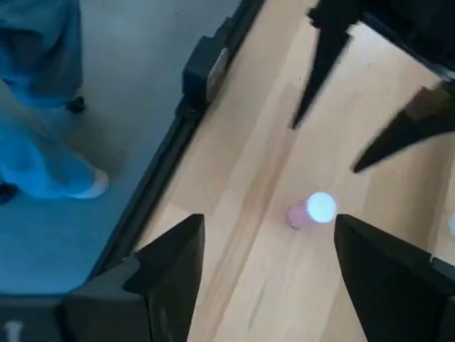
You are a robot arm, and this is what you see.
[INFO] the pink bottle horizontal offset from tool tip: 0.054 metres right
